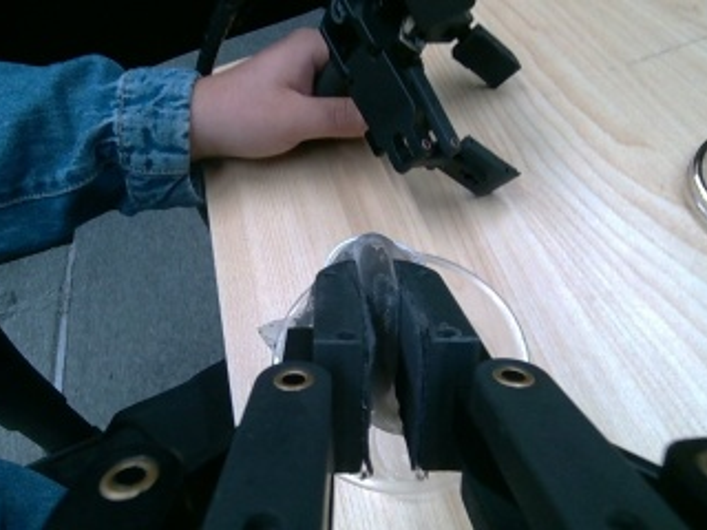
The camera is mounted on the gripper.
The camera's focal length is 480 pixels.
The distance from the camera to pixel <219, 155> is 305 mm.
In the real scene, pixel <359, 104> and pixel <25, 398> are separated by 399 mm, point to point.
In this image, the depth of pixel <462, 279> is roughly 251 mm.
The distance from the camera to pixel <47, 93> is 266 mm.
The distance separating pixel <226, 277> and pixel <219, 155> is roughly 83 mm.
